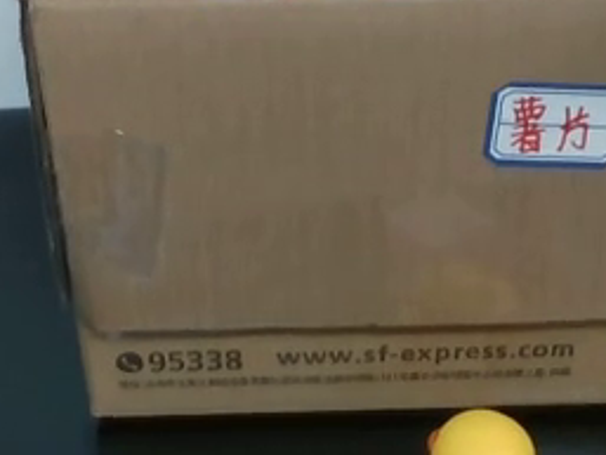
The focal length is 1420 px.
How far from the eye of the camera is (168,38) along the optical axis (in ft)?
1.273

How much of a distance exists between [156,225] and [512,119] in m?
0.109

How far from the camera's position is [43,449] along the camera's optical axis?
0.473 meters

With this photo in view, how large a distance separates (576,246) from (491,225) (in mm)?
28

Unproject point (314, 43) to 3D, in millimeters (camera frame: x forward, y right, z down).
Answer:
(390, 3, -49)

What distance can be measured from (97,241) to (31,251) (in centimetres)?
14.8

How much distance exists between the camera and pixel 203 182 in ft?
1.366

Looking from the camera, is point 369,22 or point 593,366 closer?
point 369,22

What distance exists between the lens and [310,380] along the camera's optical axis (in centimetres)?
46.8

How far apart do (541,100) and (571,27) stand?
0.023 m

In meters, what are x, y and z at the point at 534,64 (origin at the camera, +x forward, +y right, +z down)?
(0.395, 0.063, -0.044)

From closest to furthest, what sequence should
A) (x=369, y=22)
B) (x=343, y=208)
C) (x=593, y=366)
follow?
(x=369, y=22) < (x=343, y=208) < (x=593, y=366)

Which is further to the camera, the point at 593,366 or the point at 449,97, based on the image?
the point at 593,366

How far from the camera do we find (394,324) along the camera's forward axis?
453mm

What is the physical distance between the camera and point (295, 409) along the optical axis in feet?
1.558

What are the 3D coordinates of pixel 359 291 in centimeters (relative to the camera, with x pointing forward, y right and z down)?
(44.3, 1.8, 2.0)

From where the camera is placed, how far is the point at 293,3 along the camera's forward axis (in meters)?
0.384

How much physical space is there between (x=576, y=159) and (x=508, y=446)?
0.281ft

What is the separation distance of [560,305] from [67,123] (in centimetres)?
16.4

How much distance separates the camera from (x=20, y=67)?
0.656 meters

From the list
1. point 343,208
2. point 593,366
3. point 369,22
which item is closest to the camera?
point 369,22

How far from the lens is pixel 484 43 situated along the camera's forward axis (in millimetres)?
391

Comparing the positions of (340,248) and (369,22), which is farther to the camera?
(340,248)
